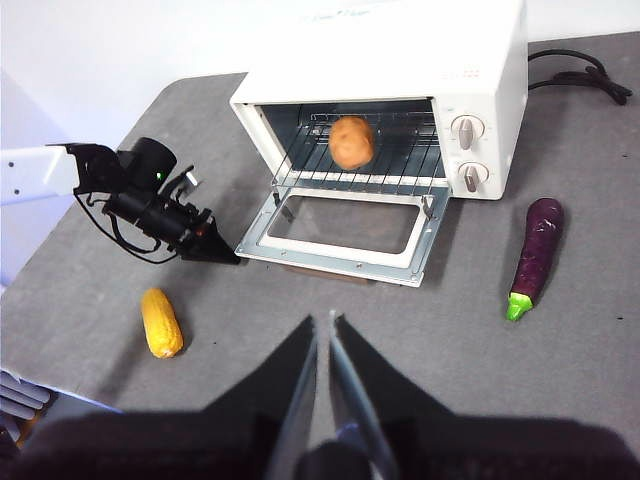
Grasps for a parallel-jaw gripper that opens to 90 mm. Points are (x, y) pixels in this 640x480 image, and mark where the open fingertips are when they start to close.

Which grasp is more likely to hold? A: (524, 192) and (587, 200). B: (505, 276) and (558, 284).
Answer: B

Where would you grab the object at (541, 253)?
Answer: [[512, 258], [562, 265]]

